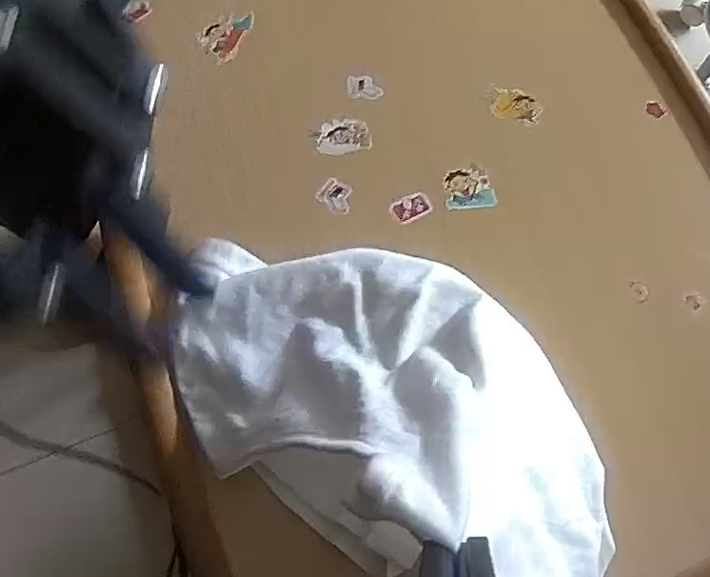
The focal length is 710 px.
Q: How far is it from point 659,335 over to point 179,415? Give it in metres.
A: ~0.25 metres
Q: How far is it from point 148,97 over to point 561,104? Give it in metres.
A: ~0.28 metres
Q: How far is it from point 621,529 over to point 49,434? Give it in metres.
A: ~0.65 metres
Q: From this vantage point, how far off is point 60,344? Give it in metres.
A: 0.78 metres.
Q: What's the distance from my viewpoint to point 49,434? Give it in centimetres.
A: The camera is 74 centimetres from point 49,434.
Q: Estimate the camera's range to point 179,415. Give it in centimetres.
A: Looks like 32 centimetres.
